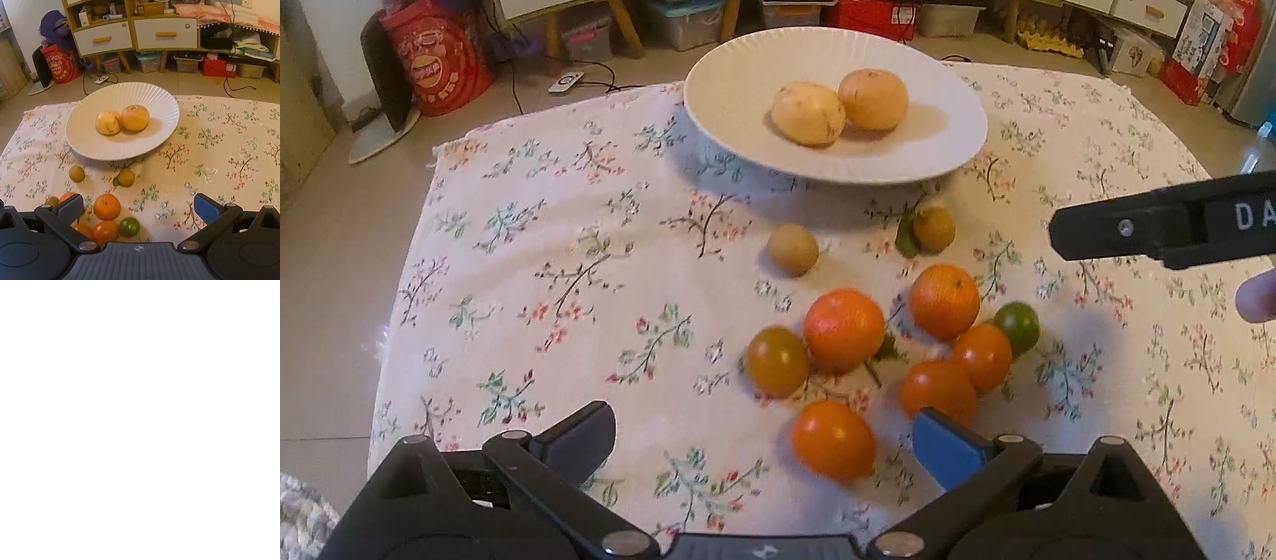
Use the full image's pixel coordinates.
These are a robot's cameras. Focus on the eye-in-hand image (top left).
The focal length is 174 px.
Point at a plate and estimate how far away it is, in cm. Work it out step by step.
Pixel: (93, 145)
Edges: (65, 133), (179, 109)
Size in pixels = √((179 − 65)² + (133 − 109)²) = 116 px
Physical size ≈ 20.9 cm
Distance from the camera = focal length × physical size ÷ size in pixels = 174 × 20.9 ÷ 116 = 31.3 cm
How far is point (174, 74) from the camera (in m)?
1.054
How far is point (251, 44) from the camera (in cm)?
74.1
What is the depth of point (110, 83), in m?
1.077
